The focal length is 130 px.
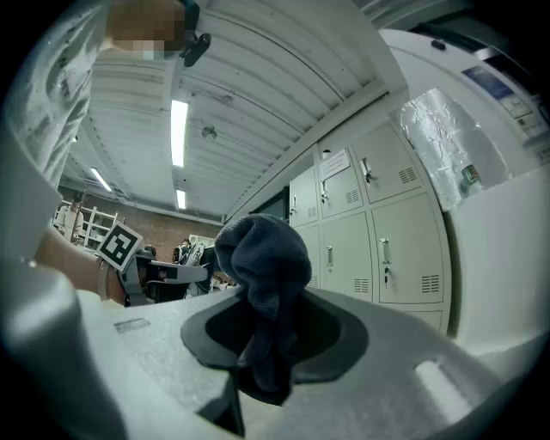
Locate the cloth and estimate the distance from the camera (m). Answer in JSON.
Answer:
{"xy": [262, 259], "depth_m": 0.069}

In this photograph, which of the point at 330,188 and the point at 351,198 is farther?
the point at 330,188

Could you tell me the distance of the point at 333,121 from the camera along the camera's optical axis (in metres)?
1.308

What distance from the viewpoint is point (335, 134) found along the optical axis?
55.42 inches

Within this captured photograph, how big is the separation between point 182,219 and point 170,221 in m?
0.464

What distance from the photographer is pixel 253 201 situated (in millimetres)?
3322

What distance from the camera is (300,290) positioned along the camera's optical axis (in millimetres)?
85

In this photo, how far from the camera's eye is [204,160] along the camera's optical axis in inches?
88.44

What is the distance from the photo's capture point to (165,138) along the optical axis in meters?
1.627

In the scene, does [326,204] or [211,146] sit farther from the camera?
[211,146]

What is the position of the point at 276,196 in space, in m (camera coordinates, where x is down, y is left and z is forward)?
(-0.522, -0.001, 2.924)

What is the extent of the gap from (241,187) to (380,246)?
10.428 feet

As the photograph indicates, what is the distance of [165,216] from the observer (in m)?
4.015

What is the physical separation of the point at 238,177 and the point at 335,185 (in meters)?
2.510

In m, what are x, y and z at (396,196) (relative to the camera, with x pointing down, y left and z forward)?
(-0.102, -0.535, 0.450)

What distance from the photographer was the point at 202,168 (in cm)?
248.1

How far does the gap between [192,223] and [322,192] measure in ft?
16.851

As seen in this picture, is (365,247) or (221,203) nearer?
(365,247)
